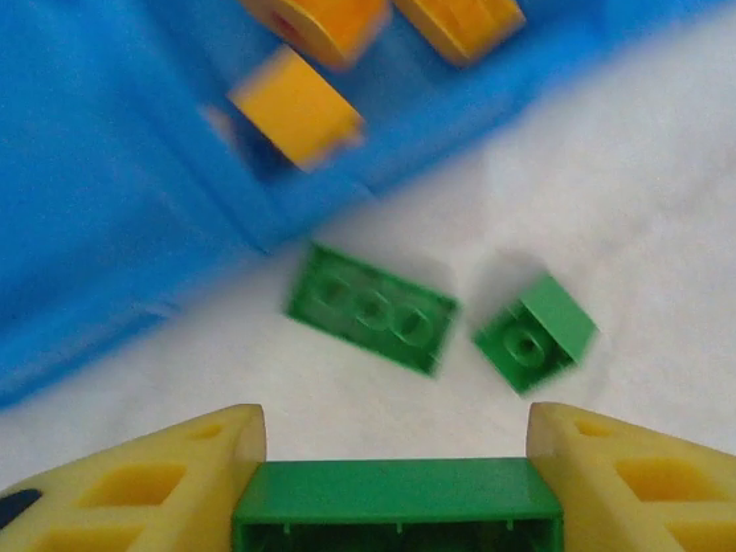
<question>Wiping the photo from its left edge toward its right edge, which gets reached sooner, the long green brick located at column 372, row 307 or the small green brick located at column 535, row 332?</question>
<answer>the long green brick</answer>
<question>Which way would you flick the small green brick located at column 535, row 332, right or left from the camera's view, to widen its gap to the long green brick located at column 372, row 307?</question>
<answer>right</answer>
